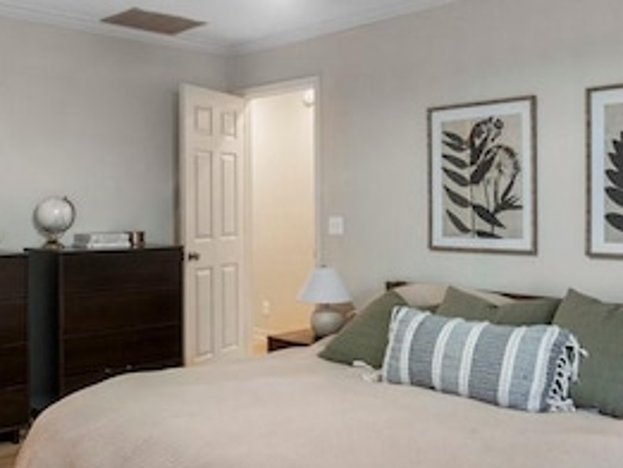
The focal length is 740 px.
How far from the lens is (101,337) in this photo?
442 centimetres

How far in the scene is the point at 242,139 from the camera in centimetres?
555

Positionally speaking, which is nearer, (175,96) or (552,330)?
(552,330)

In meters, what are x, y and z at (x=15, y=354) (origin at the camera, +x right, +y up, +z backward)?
(-1.63, -0.66, -4.05)

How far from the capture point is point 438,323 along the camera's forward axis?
3166 millimetres

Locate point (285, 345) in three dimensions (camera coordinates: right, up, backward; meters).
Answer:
(-0.16, -0.66, -4.49)

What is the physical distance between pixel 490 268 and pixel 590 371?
126 cm

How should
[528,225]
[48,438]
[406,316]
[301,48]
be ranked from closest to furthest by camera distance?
[48,438]
[406,316]
[528,225]
[301,48]

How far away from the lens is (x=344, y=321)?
453 cm

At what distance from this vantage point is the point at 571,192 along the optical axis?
3.75m

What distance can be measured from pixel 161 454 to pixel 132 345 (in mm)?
2302

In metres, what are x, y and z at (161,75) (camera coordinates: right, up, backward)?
(-1.08, 1.14, -5.23)

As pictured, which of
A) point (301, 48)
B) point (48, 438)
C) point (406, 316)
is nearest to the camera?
point (48, 438)

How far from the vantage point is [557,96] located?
3.78m

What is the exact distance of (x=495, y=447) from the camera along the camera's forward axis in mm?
2299

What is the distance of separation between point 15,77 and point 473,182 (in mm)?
2816

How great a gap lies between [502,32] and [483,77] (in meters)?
0.26

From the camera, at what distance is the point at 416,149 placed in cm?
440

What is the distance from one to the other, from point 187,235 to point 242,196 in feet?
2.04

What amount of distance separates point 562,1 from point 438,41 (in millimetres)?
748

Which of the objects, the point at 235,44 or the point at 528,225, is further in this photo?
the point at 235,44

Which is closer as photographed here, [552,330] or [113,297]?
[552,330]

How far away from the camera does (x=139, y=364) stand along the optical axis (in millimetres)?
4616
